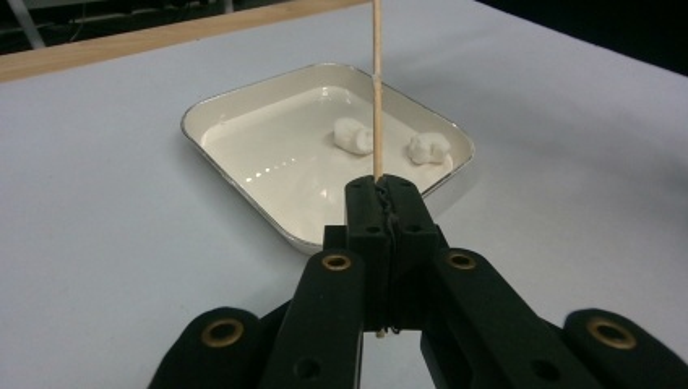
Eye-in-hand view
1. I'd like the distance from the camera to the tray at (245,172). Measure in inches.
8.5
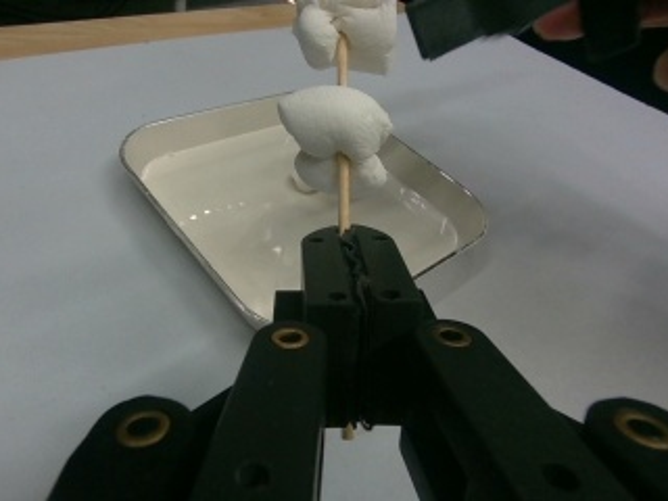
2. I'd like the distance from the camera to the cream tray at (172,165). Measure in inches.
9.3
